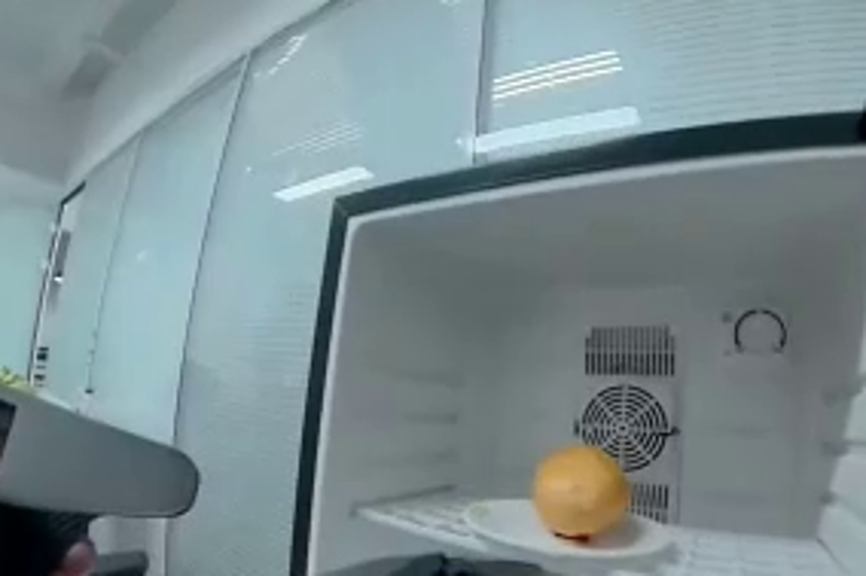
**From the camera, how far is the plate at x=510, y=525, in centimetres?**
about 31.0cm

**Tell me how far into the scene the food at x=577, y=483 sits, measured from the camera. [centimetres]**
about 28.6cm

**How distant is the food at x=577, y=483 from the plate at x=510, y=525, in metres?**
about 0.061m

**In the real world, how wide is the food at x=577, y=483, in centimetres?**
about 6.1cm

